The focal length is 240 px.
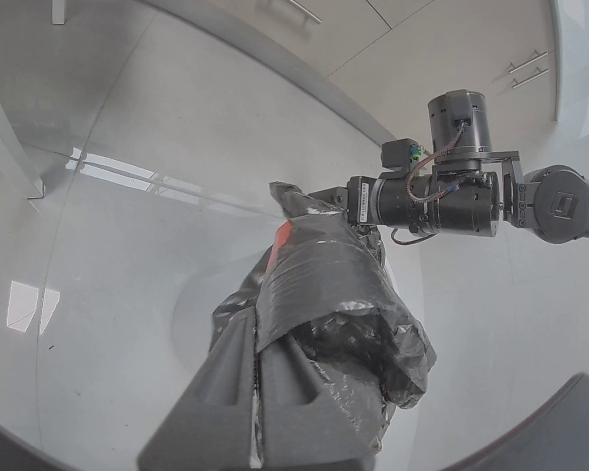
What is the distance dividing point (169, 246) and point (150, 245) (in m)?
0.03

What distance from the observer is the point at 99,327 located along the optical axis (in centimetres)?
25.1

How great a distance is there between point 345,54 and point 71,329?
2.607ft

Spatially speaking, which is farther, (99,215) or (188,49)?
(188,49)

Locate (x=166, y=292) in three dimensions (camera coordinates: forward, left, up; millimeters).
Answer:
(329, 193, -95)

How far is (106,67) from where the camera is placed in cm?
27.3

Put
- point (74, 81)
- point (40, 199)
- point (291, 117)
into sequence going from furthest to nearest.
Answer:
point (291, 117) → point (74, 81) → point (40, 199)

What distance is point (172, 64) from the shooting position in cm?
37.2

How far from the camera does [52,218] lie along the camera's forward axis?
0.720ft

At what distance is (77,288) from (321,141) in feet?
2.27

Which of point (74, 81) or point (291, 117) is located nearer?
point (74, 81)

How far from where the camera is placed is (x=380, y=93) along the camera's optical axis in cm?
63.0

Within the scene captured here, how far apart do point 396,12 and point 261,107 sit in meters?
0.41

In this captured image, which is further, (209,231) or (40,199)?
(209,231)

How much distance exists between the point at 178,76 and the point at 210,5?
0.20 metres

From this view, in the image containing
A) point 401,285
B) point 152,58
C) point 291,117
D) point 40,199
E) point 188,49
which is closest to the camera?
point 40,199

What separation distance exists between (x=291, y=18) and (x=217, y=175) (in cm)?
40.5

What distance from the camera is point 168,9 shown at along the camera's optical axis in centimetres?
35.9

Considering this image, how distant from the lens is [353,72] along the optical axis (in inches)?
21.90

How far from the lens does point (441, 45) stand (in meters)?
0.44

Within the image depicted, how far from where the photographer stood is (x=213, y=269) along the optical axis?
38.9cm

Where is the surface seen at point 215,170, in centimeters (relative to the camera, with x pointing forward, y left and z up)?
(41.9, 15.0, 12.3)

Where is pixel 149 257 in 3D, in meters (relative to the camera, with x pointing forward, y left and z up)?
(0.318, 0.218, -0.040)
